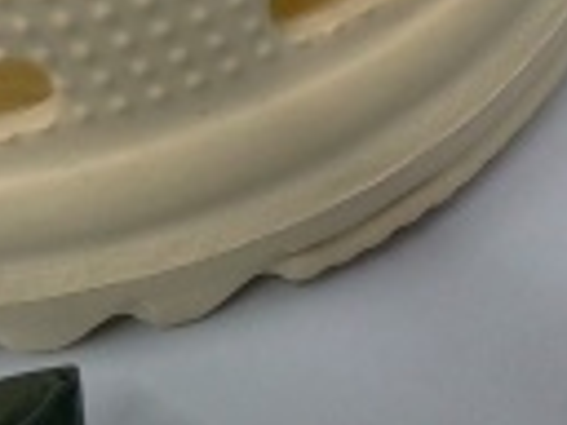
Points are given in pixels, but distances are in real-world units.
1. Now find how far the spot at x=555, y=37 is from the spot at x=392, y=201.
3.0 cm
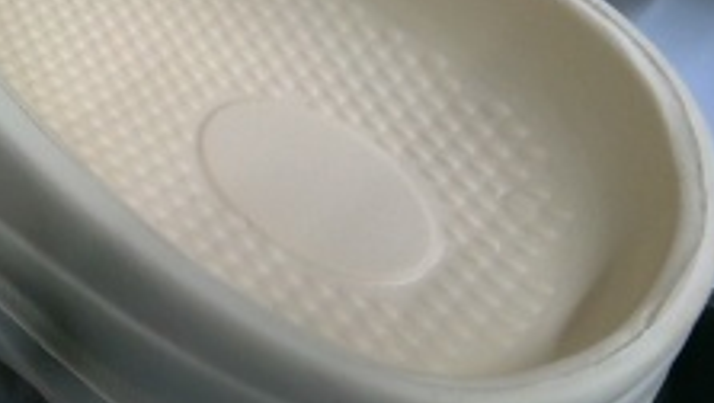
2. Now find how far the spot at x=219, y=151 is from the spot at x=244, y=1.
3.8 cm
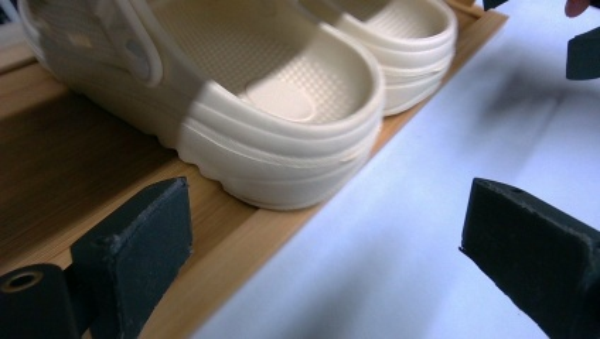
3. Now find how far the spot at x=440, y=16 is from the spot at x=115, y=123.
21.2 cm
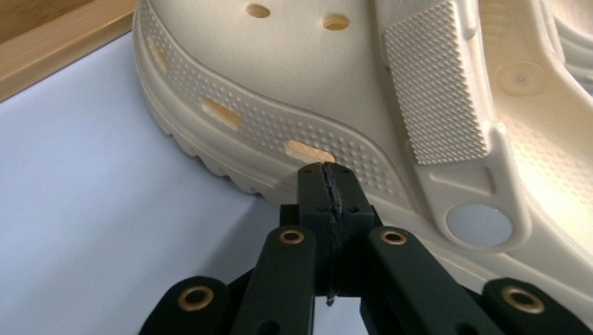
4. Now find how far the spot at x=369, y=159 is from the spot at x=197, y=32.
8.3 cm
